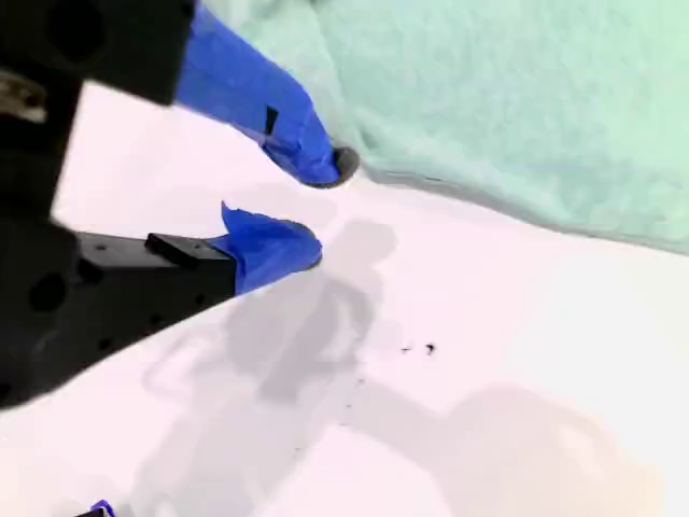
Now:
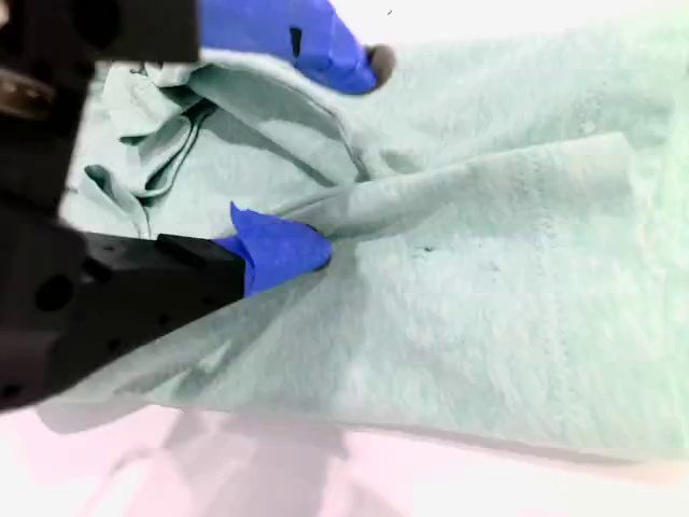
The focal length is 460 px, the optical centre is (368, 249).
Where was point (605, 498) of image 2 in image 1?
out of view
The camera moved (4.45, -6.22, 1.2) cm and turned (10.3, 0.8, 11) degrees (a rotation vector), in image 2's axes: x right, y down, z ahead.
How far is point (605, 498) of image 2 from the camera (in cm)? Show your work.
Match in image 1: out of view, so can't triangulate
Depth by eye ≈ 10.6 cm
